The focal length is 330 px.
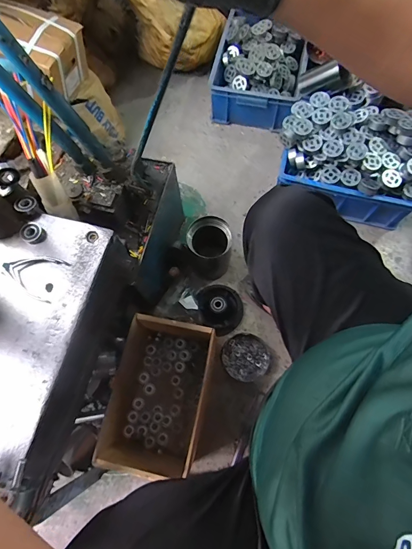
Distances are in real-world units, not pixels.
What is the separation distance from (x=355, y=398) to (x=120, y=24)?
4.725ft

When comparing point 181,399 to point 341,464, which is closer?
point 341,464

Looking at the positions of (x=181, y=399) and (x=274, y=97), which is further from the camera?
(x=274, y=97)

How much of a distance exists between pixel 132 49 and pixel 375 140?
3.211 ft

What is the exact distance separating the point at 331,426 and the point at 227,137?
1052mm

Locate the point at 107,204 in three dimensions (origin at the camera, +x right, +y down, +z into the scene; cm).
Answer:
(-20.0, -14.1, 65.8)

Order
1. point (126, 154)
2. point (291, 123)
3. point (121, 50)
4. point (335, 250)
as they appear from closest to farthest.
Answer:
point (335, 250) < point (126, 154) < point (291, 123) < point (121, 50)

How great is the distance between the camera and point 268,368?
88.9 centimetres

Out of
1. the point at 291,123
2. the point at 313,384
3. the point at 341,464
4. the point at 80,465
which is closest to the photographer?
the point at 341,464

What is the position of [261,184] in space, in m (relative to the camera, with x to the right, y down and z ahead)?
(0.185, -0.302, 1.085)

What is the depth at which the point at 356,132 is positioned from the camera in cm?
90.6

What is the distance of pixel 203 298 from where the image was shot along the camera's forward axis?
36.82 inches

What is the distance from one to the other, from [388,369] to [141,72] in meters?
1.433

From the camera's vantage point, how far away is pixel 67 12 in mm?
978

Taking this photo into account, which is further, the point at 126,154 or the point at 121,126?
the point at 121,126

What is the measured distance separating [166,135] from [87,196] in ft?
2.063

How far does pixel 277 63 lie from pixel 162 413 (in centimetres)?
114.3

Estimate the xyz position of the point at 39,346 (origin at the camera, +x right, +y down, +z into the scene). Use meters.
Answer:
(-0.244, 0.106, 0.478)

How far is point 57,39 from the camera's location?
846 millimetres

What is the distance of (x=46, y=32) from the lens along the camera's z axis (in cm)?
84.6

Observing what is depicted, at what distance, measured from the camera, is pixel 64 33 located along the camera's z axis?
0.866 m

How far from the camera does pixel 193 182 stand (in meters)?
1.153

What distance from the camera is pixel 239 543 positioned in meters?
0.448
